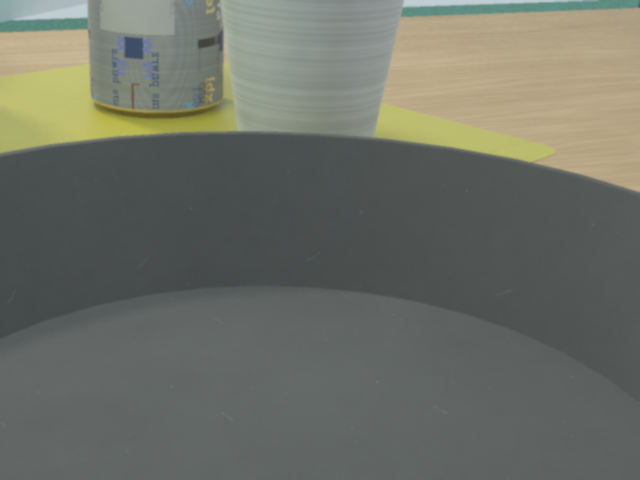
Q: Is the spot at pixel (x=97, y=251) less than 20 inches away from where the picture was taken?
A: Yes.
Q: Give me the range from the camera to the spot at pixel (x=113, y=132). No need to be exact.
A: 19 inches.
Q: In this picture, how far from the camera is the spot at pixel (x=530, y=337)? No need to be exact.
A: 12 inches.
